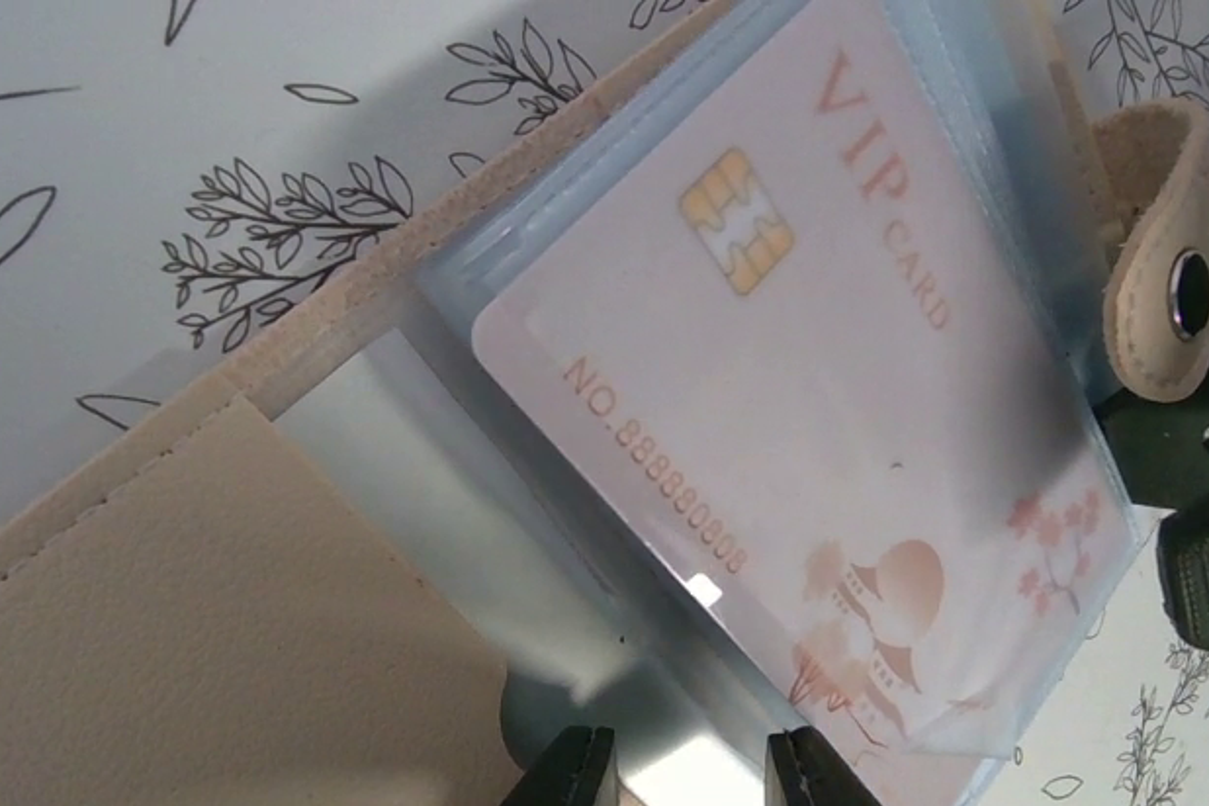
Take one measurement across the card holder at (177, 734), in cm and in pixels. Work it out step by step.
Physical size ≈ 4.9 cm
Opposite edges: (216, 370), (512, 762)
Size in the image = √((512 − 216)² + (762 − 370)²) = 491 px
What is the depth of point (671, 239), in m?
0.074
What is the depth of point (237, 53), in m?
0.072
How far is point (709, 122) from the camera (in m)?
0.075
